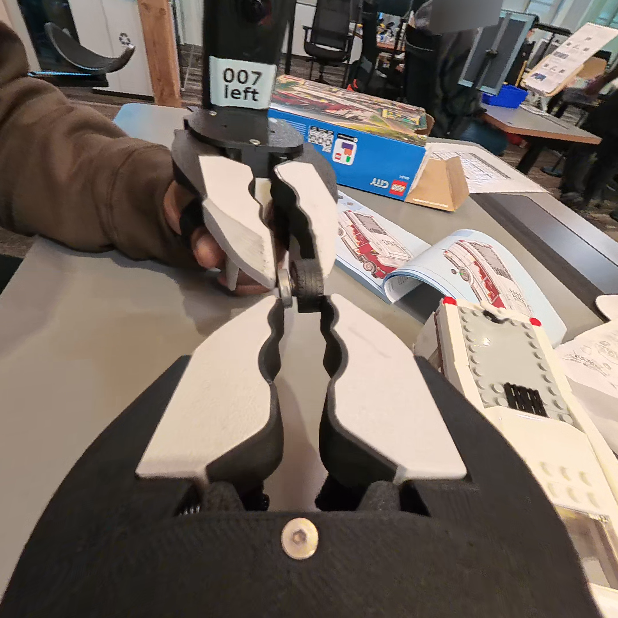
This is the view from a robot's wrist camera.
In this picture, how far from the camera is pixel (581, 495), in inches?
4.7 inches

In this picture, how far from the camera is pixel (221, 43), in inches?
7.2 inches

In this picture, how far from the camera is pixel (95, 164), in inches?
10.4 inches

